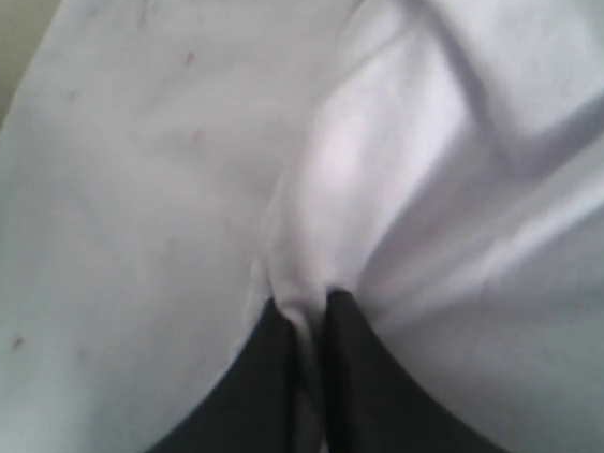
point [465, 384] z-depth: 12.8 cm
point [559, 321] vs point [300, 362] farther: point [559, 321]
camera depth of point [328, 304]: 11.2 cm
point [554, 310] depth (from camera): 12.7 cm
